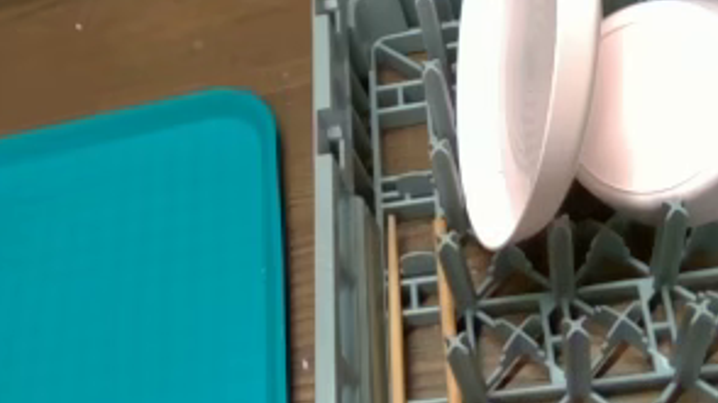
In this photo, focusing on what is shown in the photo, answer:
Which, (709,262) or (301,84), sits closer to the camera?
(709,262)

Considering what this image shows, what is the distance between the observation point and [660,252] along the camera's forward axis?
14.86 inches

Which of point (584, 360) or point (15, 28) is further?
point (15, 28)

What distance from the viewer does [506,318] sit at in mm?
429

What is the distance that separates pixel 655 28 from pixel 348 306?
196 millimetres

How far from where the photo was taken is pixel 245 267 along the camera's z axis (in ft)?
1.641

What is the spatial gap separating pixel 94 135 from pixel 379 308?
274 mm

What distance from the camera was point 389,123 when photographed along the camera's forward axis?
1.715 feet

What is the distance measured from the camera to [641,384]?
389mm

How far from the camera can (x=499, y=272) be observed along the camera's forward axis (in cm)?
43.4

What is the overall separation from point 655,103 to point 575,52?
9.5 centimetres

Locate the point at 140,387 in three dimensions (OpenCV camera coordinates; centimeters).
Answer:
(-13.0, 11.2, 47.3)

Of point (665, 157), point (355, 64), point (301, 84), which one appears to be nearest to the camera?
point (665, 157)

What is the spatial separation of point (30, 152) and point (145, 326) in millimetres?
184

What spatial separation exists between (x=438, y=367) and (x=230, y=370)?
0.406 ft

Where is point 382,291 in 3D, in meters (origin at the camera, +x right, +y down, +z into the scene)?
(0.014, 0.051, 0.442)

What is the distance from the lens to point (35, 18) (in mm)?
686

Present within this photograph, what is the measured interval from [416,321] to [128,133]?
26.7 centimetres

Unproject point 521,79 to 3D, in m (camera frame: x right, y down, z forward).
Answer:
(0.085, -0.063, 0.415)

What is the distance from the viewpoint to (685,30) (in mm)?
366

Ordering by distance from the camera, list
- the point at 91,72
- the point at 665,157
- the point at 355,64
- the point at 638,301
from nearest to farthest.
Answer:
the point at 665,157
the point at 638,301
the point at 355,64
the point at 91,72

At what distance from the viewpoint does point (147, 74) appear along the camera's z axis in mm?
616

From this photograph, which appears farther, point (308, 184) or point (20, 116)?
point (20, 116)
